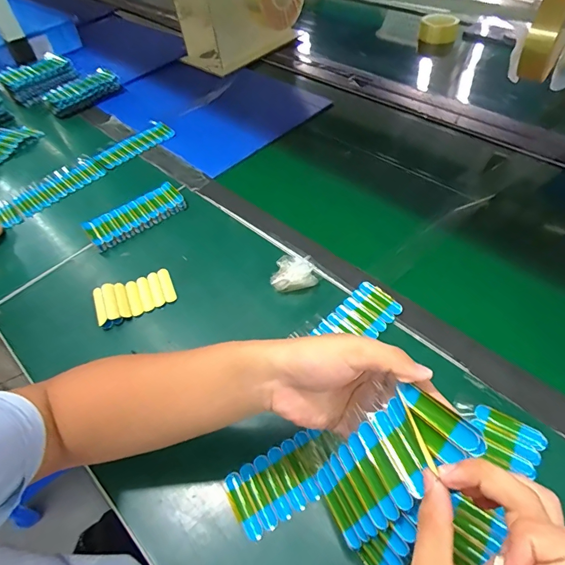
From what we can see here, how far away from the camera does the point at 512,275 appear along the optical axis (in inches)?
22.64

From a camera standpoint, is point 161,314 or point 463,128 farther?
point 463,128

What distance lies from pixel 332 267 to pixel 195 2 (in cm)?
81.5

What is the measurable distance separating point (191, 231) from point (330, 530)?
425 millimetres

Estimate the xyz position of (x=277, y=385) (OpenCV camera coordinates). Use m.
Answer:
(-0.003, 0.080, 0.313)

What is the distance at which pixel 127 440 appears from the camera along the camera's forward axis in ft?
1.18

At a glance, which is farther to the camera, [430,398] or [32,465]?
[32,465]

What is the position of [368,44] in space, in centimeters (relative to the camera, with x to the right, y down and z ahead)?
(30.1, -82.8, 135.9)

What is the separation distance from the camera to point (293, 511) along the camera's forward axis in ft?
1.24

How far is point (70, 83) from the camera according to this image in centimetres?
92.9

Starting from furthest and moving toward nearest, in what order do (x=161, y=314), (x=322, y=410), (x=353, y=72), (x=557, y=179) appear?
(x=353, y=72) > (x=557, y=179) > (x=161, y=314) > (x=322, y=410)

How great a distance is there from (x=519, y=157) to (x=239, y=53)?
2.182 ft

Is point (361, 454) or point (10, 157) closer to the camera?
point (361, 454)

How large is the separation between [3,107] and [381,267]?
880 mm

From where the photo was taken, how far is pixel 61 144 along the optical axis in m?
0.83

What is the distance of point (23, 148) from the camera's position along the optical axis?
2.632ft

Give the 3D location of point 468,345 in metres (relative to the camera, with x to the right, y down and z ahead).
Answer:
(0.213, 0.072, 0.450)

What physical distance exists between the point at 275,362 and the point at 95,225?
465 millimetres

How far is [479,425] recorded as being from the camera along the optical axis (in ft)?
1.33

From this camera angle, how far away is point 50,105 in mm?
855

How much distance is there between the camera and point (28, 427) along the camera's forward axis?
0.32m

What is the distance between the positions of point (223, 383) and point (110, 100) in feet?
2.78

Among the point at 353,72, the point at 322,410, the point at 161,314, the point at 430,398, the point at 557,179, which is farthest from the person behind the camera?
the point at 353,72
